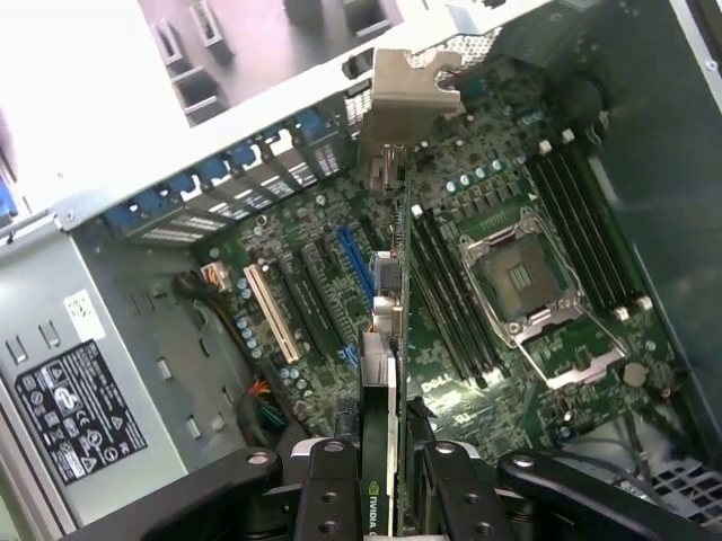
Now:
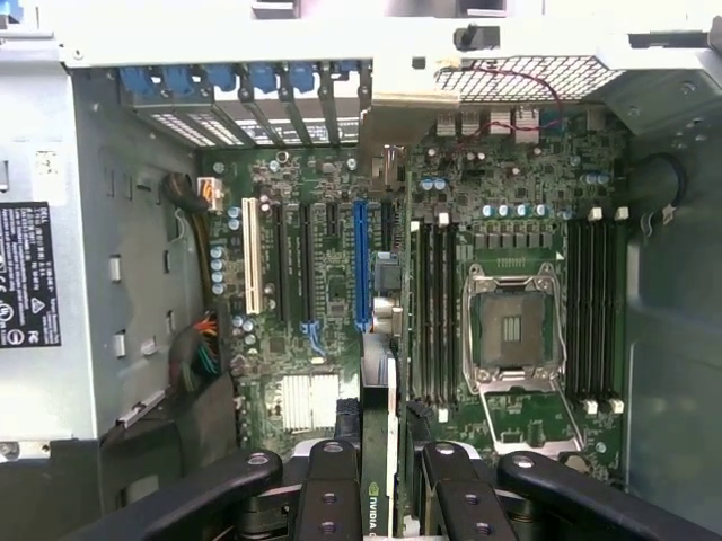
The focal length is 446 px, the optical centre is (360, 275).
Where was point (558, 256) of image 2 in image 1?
[532, 196]
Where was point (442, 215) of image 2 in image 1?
[414, 208]
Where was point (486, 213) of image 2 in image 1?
[452, 189]
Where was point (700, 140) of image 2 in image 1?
[595, 48]
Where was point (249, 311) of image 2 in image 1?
[290, 360]
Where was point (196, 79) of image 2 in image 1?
[164, 193]
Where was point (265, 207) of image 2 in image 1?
[265, 268]
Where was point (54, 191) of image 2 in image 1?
[94, 327]
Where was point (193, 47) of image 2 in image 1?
[151, 172]
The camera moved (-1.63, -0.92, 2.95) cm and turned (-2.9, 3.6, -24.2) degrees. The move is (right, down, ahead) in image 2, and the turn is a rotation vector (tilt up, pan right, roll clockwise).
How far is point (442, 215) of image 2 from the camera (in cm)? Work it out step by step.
Match in image 1: (414, 208)
Lens distortion: small
Corrected for the turn = (414, 208) rotated by (2.9, -3.6, 24.2) degrees = (414, 208)
Disparity in x = 414 - 442 = -28 px
Pixels from centre = 414 - 360 = 54 px
Depth = (focal length * move right - pixels from centre * move ahead) / disparity = (446 * (-1.63) - 54 * 2.95) / (-28) = (-726.98 - 159.3) / (-28) = -886.28 / (-28) = 31.7 cm
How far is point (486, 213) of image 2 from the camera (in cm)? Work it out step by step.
Match in image 1: (452, 189)
Lens distortion: small
Corrected for the turn = (452, 189) rotated by (2.9, -3.6, 24.2) degrees = (456, 207)
Disparity in x = 456 - 486 = -30 px
Pixels from centre = 456 - 360 = 96 px
Depth = (focal length * move right - pixels from centre * move ahead) / disparity = (446 * (-1.63) - 96 * 2.95) / (-30) = (-726.98 - 283.2) / (-30) = -1010.18 / (-30) = 33.7 cm
